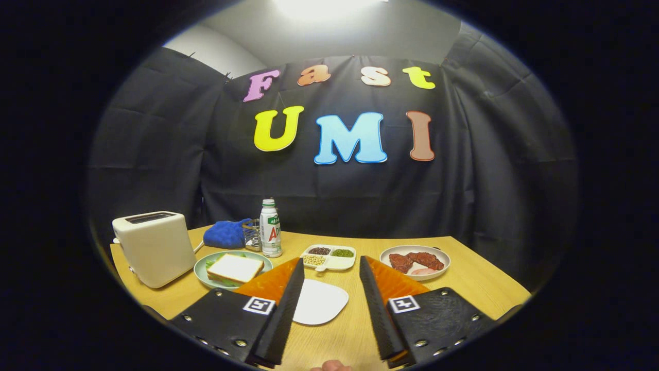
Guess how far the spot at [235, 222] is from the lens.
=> ~23.4 inches
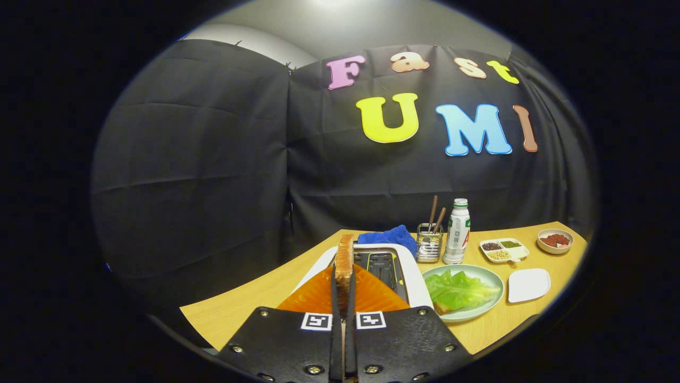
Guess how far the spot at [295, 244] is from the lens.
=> ~42.9 inches
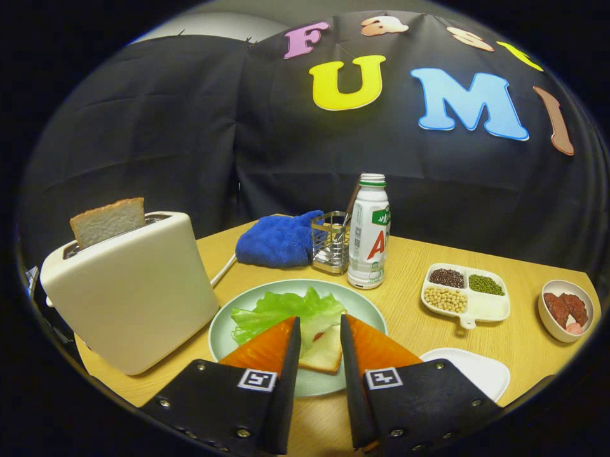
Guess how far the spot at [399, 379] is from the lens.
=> ~2.0 inches
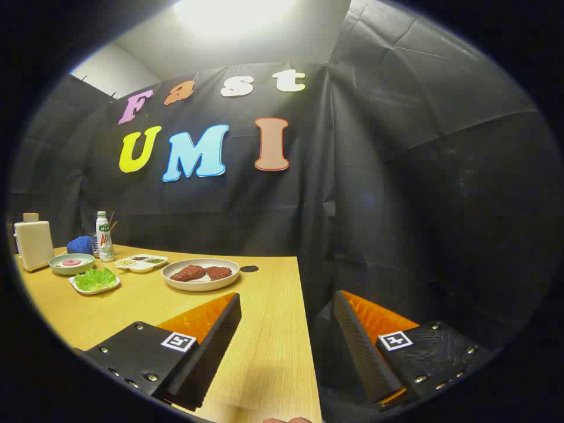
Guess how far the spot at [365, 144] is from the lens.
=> ~25.0 inches
